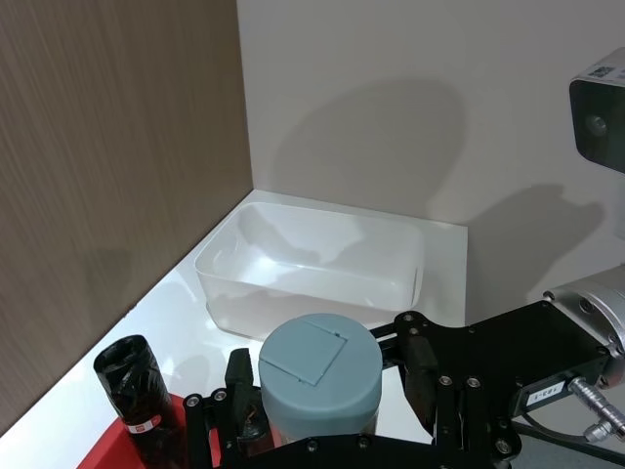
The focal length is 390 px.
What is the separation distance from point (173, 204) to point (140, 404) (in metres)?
0.387

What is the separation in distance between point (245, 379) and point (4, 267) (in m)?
0.386

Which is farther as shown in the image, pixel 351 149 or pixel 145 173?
pixel 351 149

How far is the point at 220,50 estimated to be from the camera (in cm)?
69.6

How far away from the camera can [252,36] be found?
74.2 cm

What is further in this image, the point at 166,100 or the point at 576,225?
the point at 576,225

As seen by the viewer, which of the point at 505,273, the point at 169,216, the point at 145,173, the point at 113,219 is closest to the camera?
the point at 113,219

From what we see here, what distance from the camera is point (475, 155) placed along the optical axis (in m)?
0.721

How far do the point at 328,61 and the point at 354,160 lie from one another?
0.660 ft

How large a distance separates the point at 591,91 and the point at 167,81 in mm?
573

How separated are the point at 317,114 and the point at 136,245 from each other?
1.394 ft

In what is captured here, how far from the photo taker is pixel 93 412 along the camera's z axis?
47.0 centimetres

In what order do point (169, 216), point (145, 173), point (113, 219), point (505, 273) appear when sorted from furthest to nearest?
1. point (505, 273)
2. point (169, 216)
3. point (145, 173)
4. point (113, 219)

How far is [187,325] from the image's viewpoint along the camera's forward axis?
1.907ft

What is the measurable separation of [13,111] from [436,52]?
60.6 centimetres

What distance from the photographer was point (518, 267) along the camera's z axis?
2.662 feet

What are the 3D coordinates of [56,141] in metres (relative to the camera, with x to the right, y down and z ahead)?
(-0.295, -0.101, 0.436)

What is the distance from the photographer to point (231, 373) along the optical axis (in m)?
0.171

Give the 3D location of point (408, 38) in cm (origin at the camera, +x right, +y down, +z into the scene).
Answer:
(16.1, -32.6, 65.5)

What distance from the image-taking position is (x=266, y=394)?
0.161m

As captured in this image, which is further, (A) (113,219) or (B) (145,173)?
(B) (145,173)

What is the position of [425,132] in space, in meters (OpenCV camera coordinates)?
(0.210, -0.184, 0.729)

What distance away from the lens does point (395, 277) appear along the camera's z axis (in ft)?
2.156
